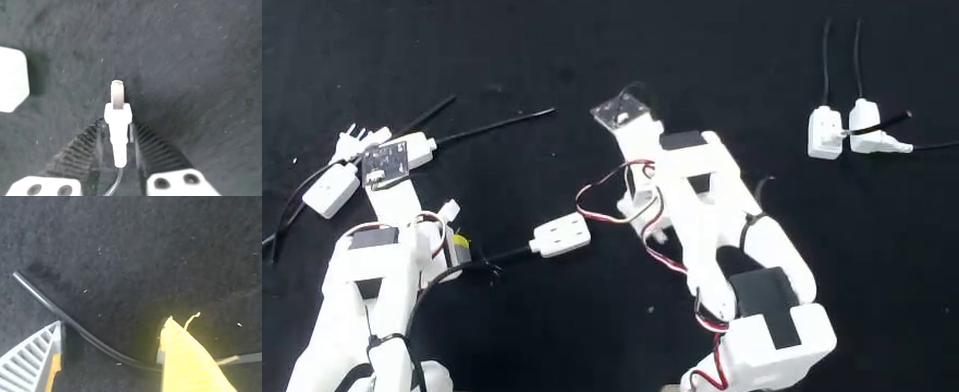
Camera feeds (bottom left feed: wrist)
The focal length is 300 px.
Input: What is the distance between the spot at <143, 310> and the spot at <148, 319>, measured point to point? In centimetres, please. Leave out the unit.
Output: 0.4
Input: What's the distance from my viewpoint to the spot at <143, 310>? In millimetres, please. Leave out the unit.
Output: 128
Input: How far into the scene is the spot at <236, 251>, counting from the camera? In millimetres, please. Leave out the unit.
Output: 129
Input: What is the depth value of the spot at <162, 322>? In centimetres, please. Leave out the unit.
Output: 13.0
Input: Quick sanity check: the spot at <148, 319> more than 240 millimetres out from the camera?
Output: no
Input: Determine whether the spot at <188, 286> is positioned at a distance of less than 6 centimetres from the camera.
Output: no
